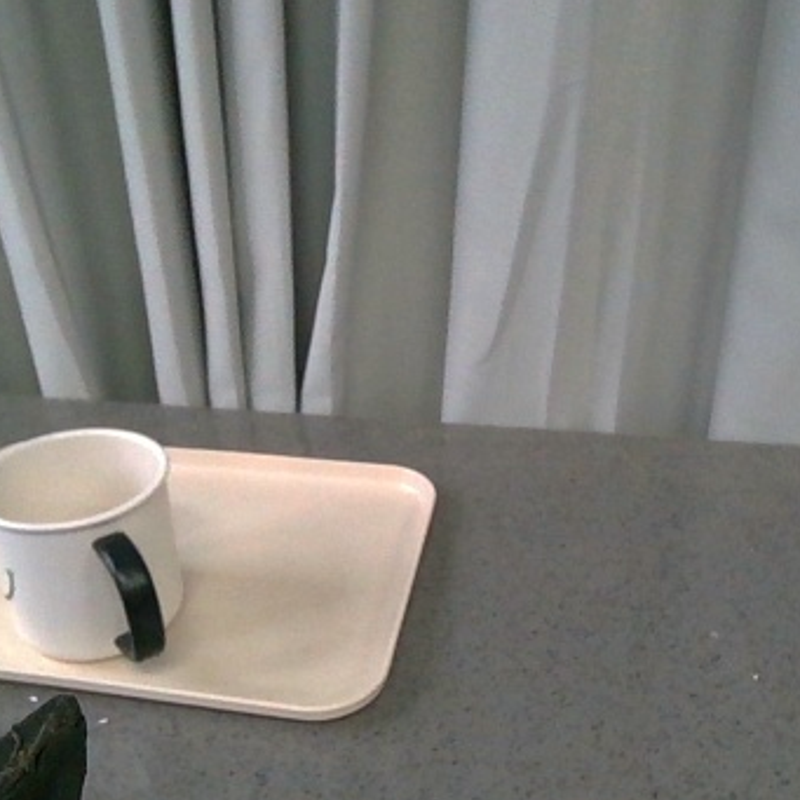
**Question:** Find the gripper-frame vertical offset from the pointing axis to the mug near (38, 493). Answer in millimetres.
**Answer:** 158 millimetres down.

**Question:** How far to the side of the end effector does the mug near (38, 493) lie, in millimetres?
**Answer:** 192 millimetres left.

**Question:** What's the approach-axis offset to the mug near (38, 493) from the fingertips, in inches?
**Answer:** 13.4 inches.

